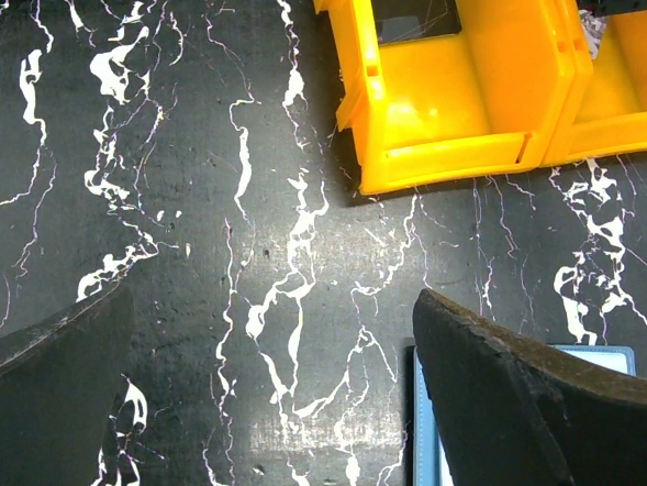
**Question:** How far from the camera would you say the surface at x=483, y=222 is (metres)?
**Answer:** The depth is 0.342 metres.

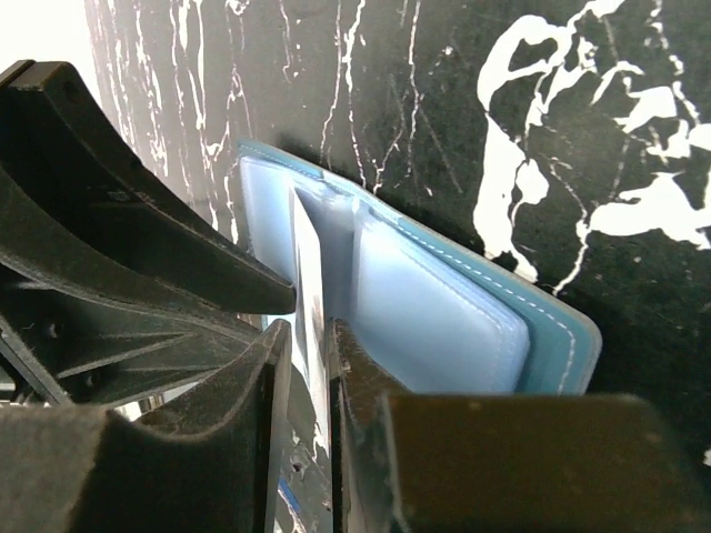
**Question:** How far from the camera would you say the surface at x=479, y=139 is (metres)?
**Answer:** The depth is 0.109 metres.

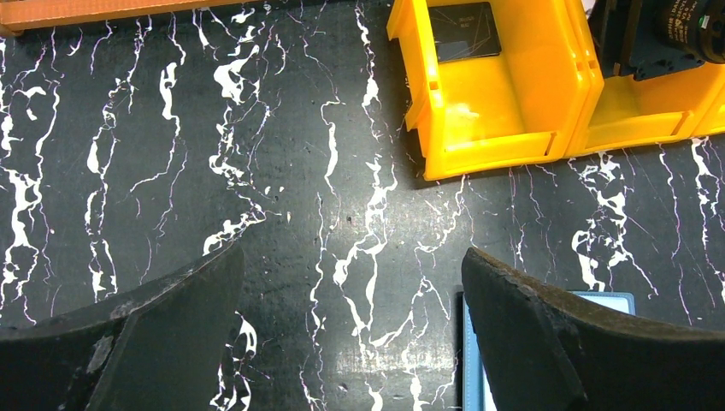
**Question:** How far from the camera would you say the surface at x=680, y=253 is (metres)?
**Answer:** The depth is 0.337 metres.

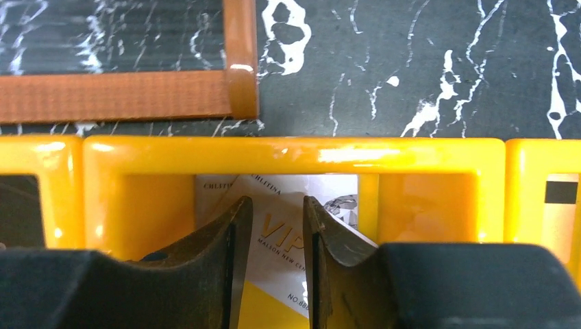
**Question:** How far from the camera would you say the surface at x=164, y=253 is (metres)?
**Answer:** The depth is 0.076 metres.

